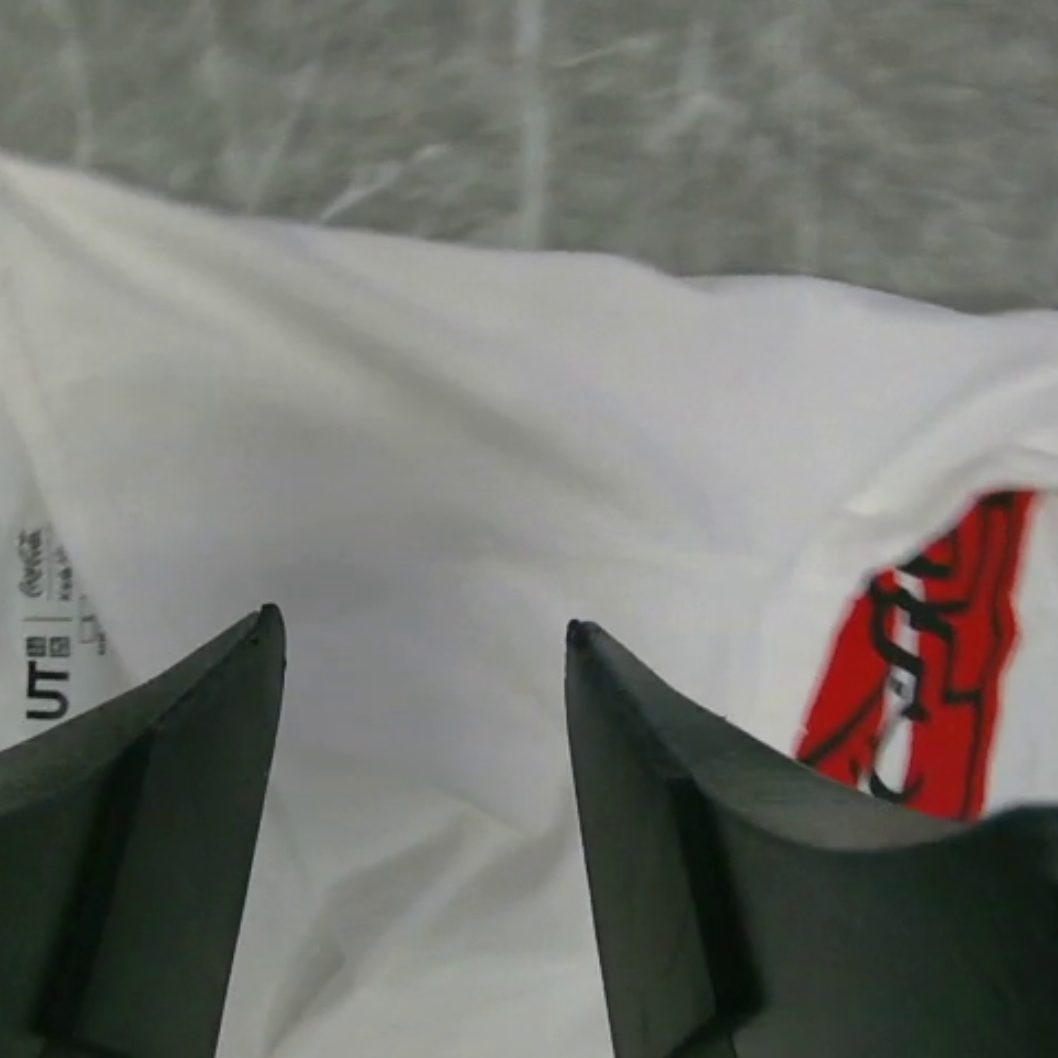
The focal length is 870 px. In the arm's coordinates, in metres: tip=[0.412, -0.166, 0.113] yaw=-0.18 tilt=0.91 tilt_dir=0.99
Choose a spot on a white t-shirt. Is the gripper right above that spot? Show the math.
White t-shirt: at (124, 417)
Where the gripper would land: (285, 577)
Offset right in the image ≈ -0.040 m
Offset up in the image ≈ 0.041 m
Image right, in the arm's axes = (cos(yaw), sin(yaw)) = (cos(-0.18), sin(-0.18)) = (0.984, -0.179)
Image up, in the arm's axes = (-sin(yaw), cos(yaw)) = (0.179, 0.984)
Move = offset right * image right + offset up * image up = -0.040 * (0.984, -0.179) + 0.041 * (0.179, 0.984) = (-0.032, 0.048) m
Target = tip + move = (0.412, -0.166) + (-0.032, 0.048) = (0.380, -0.118) m
Distance to move = sqrt((-0.032)^2 + 0.048^2) = 0.058 m
Lined up (within 0.02 m)? 0.058 >= 0.02, so no
